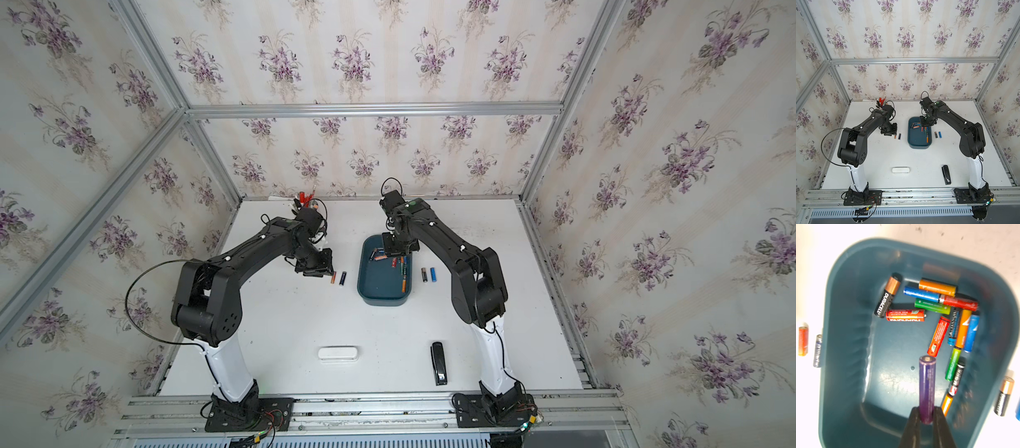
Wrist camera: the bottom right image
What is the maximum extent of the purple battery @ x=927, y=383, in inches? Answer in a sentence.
From one end to the other, the purple battery @ x=927, y=383 is roughly 1.7 inches.
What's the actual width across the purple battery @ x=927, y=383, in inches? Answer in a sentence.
The true width of the purple battery @ x=927, y=383 is 0.4 inches.
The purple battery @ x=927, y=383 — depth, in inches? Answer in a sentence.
The photo places the purple battery @ x=927, y=383 at a depth of 3.3 inches.
